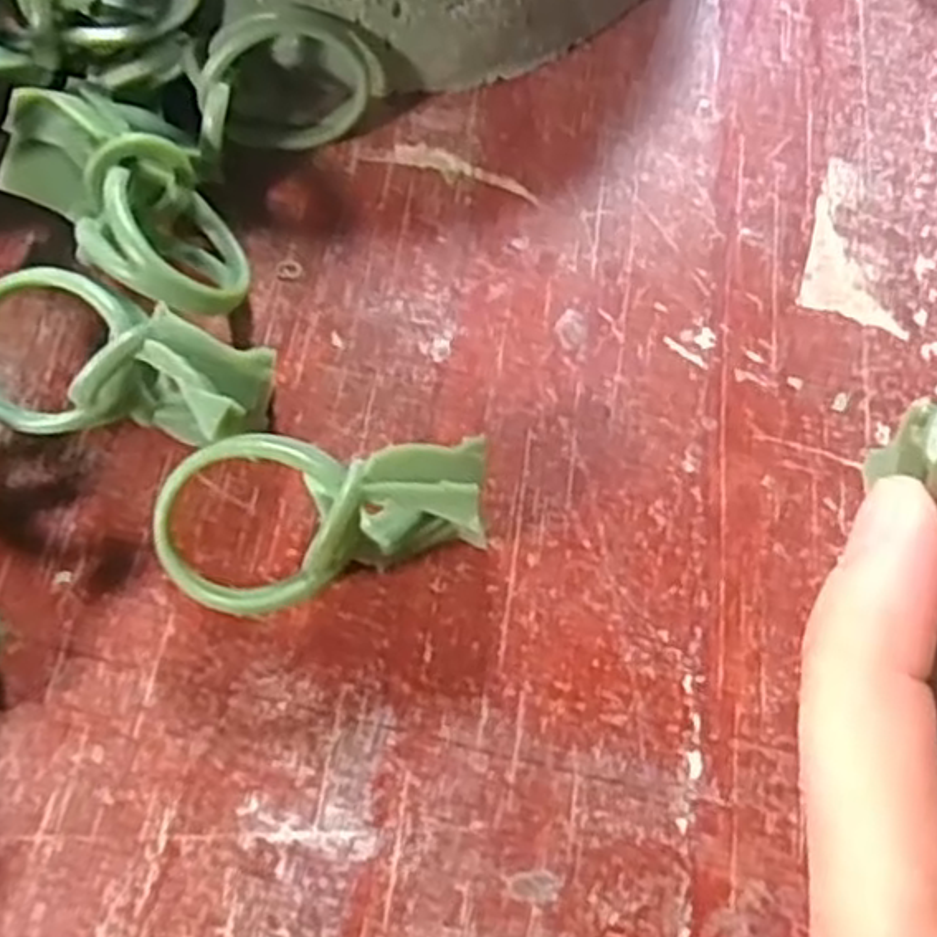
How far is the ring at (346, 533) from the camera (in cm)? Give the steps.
Edge pixels: (152, 529), (486, 531)
Actual size ≈ 4.6 cm
Size in the image = √((486 - 152)² + (531 - 529)²) = 334 px
Focal length ≈ 1060 px
Distance = focal length · actual size / size in the image = 1060 · 4.6 / 334 = 14.6 cm
